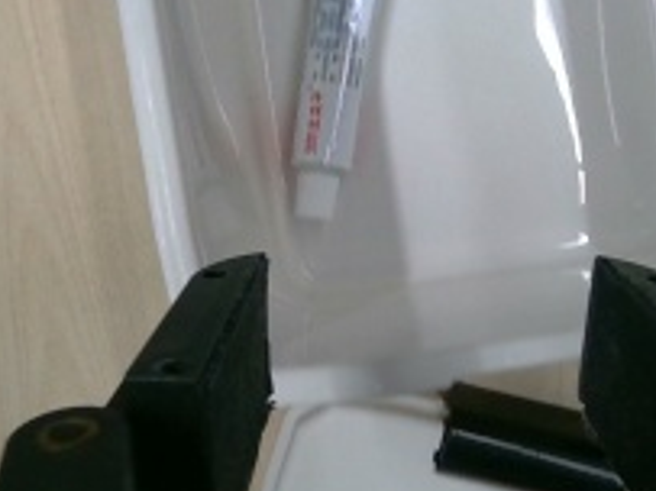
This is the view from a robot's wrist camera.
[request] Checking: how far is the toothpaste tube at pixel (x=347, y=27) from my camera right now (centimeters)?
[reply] Somewhere near 26.3 centimeters.
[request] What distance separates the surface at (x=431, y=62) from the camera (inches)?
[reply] It's about 10.5 inches away.
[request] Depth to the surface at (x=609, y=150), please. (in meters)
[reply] Its depth is about 0.266 meters.
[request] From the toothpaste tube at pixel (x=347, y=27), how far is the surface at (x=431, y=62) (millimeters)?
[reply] Somewhere around 34 millimeters.
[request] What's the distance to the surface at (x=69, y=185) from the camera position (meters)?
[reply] Looks like 0.271 meters.
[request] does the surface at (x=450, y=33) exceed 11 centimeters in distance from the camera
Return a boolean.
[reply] true
